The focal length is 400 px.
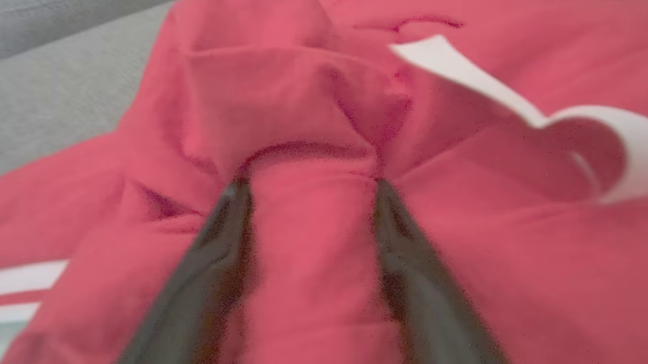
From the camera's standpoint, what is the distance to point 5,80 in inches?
7.25

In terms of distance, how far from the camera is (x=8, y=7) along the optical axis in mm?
317

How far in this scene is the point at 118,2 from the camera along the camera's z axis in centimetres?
35.7

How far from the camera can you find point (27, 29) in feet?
1.067

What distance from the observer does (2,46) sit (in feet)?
1.061
